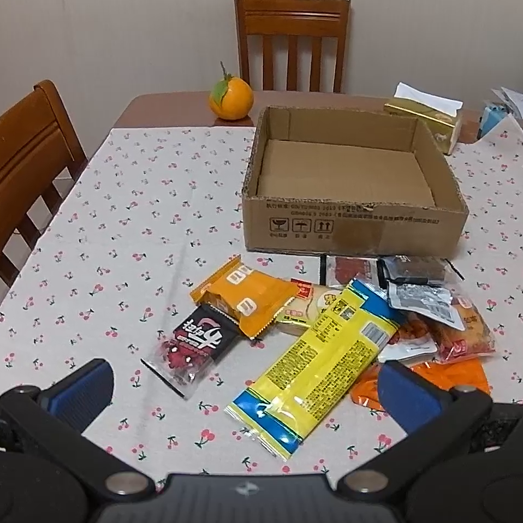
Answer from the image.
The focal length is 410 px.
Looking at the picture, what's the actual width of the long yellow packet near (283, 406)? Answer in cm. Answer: 6.4 cm
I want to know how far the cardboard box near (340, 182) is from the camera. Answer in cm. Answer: 54.3 cm
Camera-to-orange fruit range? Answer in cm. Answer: 66.7 cm
